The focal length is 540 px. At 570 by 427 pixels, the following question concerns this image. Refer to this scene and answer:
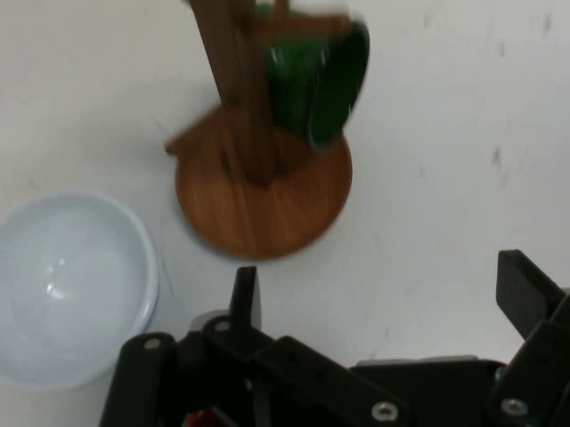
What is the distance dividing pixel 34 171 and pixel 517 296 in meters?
0.435

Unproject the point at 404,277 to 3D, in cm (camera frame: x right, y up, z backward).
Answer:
(9.2, -5.0, -41.7)

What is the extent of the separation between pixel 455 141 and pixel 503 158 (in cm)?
4.0

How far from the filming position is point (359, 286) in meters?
0.417

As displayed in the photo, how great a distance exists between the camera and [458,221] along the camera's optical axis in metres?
0.430

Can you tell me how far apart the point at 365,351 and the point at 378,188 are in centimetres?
13.3

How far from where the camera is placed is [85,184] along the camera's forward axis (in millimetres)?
471

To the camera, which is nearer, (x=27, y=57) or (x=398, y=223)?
(x=398, y=223)

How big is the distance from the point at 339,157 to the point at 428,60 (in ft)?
0.437

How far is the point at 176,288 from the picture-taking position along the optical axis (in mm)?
431

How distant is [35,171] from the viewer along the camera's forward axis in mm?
481

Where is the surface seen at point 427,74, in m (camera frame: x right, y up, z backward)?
(0.126, 0.124, -0.482)

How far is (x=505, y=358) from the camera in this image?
391 mm

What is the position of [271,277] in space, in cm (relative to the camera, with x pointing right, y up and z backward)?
(-1.1, -5.2, -42.5)

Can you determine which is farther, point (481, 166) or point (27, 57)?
point (27, 57)

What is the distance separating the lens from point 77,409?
1.321 ft

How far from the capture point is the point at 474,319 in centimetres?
40.1

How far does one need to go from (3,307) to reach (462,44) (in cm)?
43.3

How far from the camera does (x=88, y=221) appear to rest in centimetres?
41.1

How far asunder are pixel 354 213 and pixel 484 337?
0.441 feet
